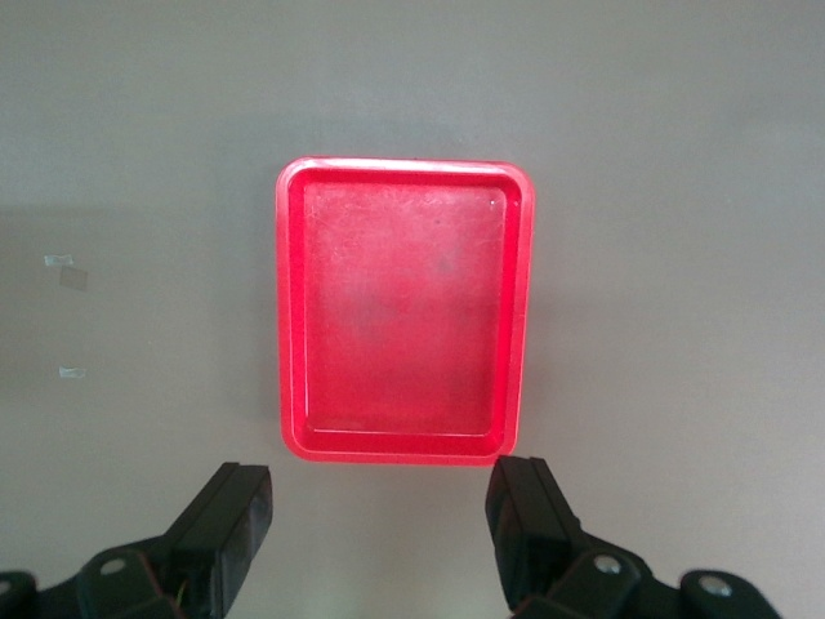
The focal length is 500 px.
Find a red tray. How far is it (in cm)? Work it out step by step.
Pixel: (405, 254)
Edges: (397, 462), (405, 160)
Size in pixels = √((405 − 397)² + (462 − 160)²) = 302 px
Real size ≈ 33.0 cm
Depth = focal length × real size / size in pixels = 500 × 33.0 / 302 = 54.6 cm
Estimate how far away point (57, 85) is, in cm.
51.6
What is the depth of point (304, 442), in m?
0.569
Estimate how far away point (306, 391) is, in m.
0.578
